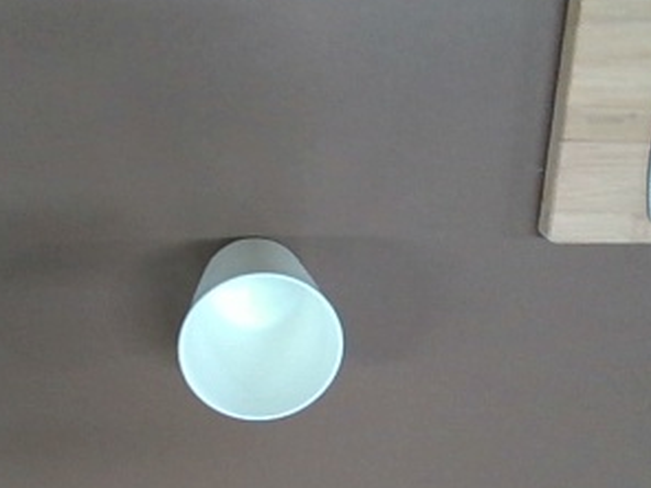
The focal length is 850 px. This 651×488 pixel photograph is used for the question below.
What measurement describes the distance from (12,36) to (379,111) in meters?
0.190

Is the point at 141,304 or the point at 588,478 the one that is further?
the point at 588,478

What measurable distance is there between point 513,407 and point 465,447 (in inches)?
1.48

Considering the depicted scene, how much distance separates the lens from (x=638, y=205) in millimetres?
467

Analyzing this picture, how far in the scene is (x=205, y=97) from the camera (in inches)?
17.16

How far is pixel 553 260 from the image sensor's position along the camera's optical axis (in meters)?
0.489

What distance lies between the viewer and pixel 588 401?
0.521 meters

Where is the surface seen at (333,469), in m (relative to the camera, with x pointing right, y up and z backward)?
(0.004, -0.138, -0.517)

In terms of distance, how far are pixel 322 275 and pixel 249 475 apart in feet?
0.446

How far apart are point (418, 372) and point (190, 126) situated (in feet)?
0.637

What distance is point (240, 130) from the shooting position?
444 millimetres

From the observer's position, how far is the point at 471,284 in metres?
0.488

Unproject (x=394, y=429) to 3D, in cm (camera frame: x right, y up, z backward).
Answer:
(4.0, -11.1, -51.3)

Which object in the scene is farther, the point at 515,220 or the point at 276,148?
the point at 515,220

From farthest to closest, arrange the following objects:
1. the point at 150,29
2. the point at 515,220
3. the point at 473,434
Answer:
the point at 473,434 → the point at 515,220 → the point at 150,29

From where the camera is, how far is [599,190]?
462 millimetres

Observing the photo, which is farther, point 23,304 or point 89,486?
point 89,486

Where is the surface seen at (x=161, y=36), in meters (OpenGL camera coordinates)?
(-0.082, 0.104, -0.423)

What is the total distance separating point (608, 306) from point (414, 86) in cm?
17.1

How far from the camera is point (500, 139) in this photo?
1.519 feet

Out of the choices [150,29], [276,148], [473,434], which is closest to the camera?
[150,29]

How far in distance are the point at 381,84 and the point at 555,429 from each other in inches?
9.29

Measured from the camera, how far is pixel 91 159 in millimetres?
439
